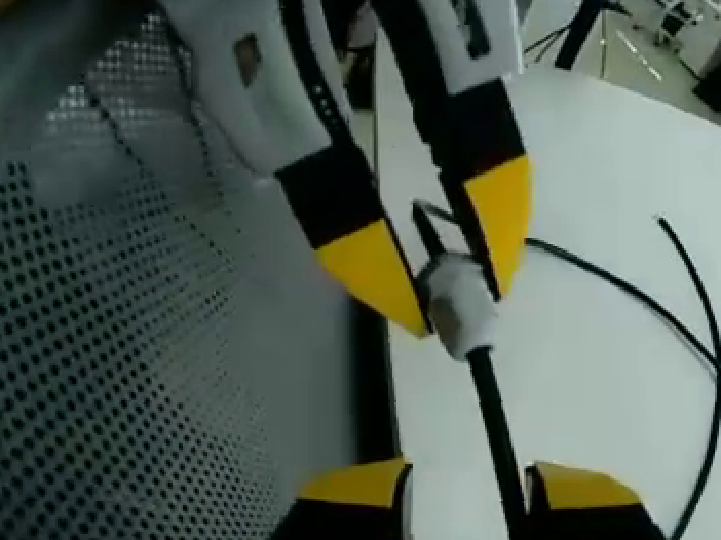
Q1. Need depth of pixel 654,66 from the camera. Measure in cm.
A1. Roughly 291.1 centimeters.

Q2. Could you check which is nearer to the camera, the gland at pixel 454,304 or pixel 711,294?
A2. The gland at pixel 454,304.

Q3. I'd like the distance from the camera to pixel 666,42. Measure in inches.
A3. Roughly 138.5 inches.

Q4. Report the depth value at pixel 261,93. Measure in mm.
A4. Roughly 96 millimeters.

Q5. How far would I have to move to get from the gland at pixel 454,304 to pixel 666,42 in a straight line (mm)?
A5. Roughly 5417 millimeters.

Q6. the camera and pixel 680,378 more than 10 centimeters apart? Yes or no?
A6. Yes.

